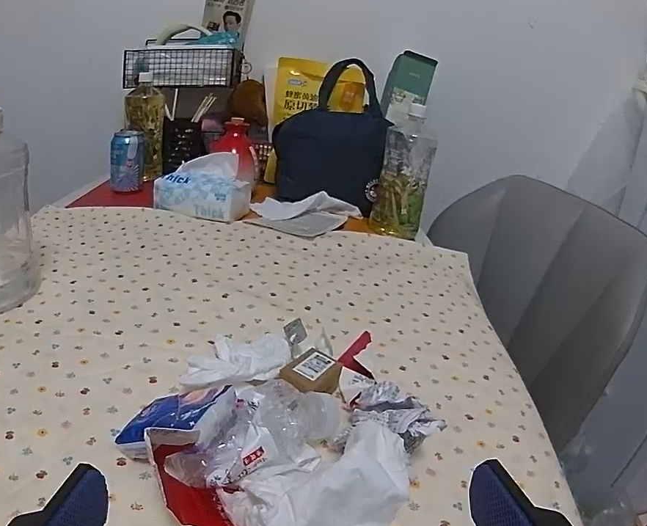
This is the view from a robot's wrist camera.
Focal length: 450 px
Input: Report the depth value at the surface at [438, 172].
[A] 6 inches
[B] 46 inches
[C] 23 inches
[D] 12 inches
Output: B
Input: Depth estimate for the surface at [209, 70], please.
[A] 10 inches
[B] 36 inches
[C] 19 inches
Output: B
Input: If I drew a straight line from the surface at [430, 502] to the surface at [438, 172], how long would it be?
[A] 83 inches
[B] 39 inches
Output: B
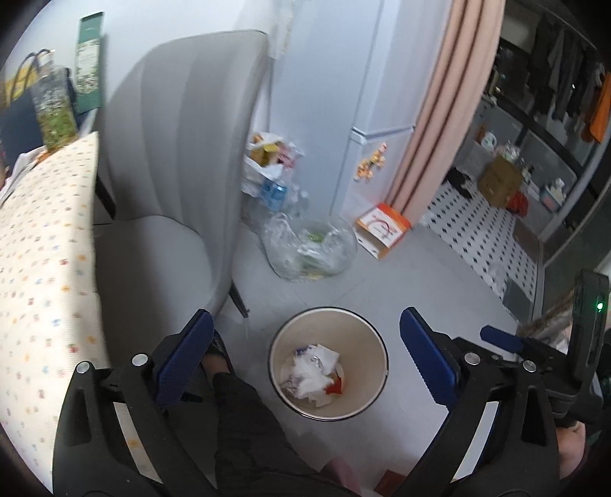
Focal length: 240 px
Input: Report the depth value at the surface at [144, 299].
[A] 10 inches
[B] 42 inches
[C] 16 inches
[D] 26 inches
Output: C
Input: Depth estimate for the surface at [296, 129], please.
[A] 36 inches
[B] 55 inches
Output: A
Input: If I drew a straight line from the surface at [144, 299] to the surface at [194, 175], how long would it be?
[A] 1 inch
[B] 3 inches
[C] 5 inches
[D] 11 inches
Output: D
